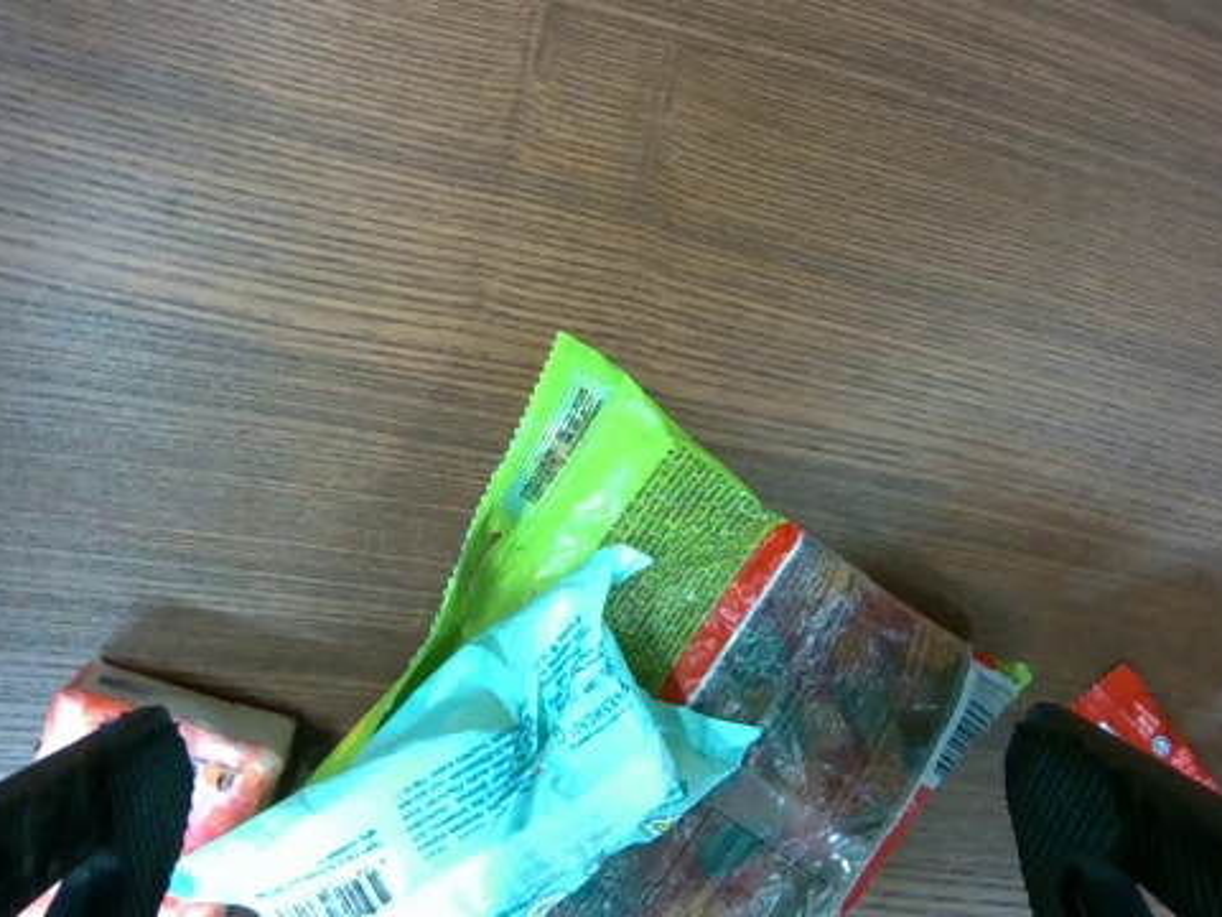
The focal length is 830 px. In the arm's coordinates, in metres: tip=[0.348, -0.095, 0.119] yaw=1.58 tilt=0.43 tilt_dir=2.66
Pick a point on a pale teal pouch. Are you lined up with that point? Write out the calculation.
Pale teal pouch: pixel (530, 767)
Where the gripper would land: (500, 556)
Offset right in the image ≈ 0.004 m
Offset up in the image ≈ -0.039 m
Image right, in the arm's axes = (cos(yaw), sin(yaw)) = (cos(1.58), sin(1.58)) = (-0.009, 1.000)
Image up, in the arm's axes = (-sin(yaw), cos(yaw)) = (-1.000, -0.009)
Move = offset right × image right + offset up × image up = 0.004 × (-0.009, 1.000) + (-0.039) × (-1.000, -0.009) = (0.039, 0.004) m
New position = tip + move = (0.348, -0.095) + (0.039, 0.004) = (0.387, -0.091) m
Length of the move = √(0.039² + 0.004²) = 0.039 m
Lined up (within 0.02 m)? 0.039 ≥ 0.02, so no
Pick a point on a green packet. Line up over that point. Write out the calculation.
Green packet: pixel (767, 640)
Where the gripper would land: (500, 556)
Offset right in the image ≈ 0.071 m
Offset up in the image ≈ -0.024 m
Image right, in the arm's axes = (cos(yaw), sin(yaw)) = (cos(1.58), sin(1.58)) = (-0.009, 1.000)
Image up, in the arm's axes = (-sin(yaw), cos(yaw)) = (-1.000, -0.009)
Move = offset right × image right + offset up × image up = 0.071 × (-0.009, 1.000) + (-0.024) × (-1.000, -0.009) = (0.023, 0.071) m
New position = tip + move = (0.348, -0.095) + (0.023, 0.071) = (0.371, -0.024) m
Length of the move = √(0.023² + 0.071²) = 0.075 m
Lined up before moving (within 0.02 m)? 0.075 ≥ 0.02, so no
